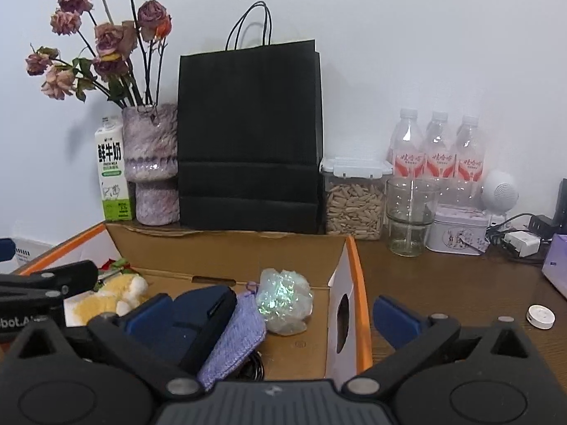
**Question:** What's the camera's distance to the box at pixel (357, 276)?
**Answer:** 24.9 cm

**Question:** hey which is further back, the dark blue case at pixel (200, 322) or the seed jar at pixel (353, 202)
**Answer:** the seed jar

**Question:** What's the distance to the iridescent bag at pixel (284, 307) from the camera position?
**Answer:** 26.6 cm

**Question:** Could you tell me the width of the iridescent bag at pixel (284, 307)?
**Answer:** 5.4 cm

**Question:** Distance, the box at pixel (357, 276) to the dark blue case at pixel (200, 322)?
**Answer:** 13.5 cm

